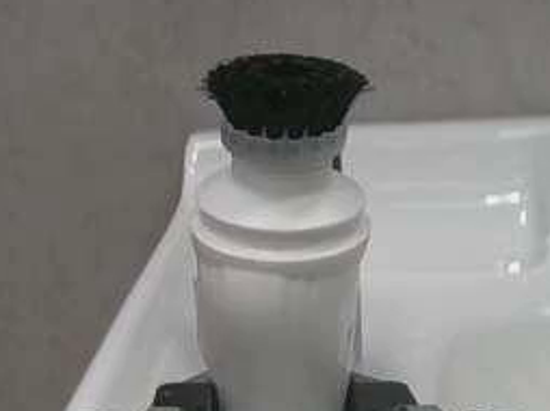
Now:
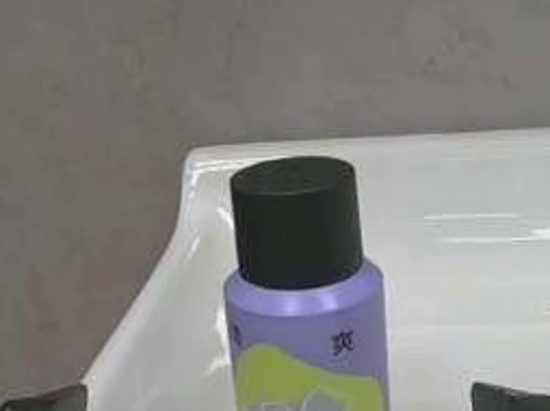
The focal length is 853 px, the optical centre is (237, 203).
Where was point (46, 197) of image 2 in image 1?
[64, 174]
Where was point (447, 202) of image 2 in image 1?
[400, 177]
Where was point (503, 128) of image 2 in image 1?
[445, 120]
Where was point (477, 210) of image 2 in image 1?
[424, 184]
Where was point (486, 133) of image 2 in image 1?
[431, 123]
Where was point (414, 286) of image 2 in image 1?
[374, 244]
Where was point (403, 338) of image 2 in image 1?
[366, 283]
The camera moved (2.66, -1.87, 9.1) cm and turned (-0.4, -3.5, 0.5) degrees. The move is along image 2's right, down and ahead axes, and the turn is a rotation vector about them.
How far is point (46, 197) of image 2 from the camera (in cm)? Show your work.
Same point in image 1: (64, 174)
Lens distortion: small
With the camera's turn undone = (64, 174) rotated by (0.4, 3.5, -0.5) degrees = (117, 170)
Parallax in x = 117 - 46 = 71 px
Pixels from centre = 117 - 237 = -120 px
Depth = (focal length × move right - pixels from centre × move ahead) / parallax = (853 × 2.66 - (-120) × 9.1) / 71 = (2268.98 - (-1092)) / 71 = 3360.98 / 71 = 47.3 cm
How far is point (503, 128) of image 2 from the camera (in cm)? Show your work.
Same point in image 1: (445, 120)
Lens distortion: small
With the camera's turn undone = (445, 120) rotated by (0.4, 3.5, -0.5) degrees = (501, 110)
Parallax in y = 110 - 128 = -18 px
Pixels from centre = 110 - 203 = -93 px
Depth = (focal length × move down - pixels from centre × move ahead) / parallax = (853 × (-1.87) - (-93) × 9.1) / (-18) = (-1595.11 - (-846.3)) / (-18) = -748.81 / (-18) = 41.6 cm
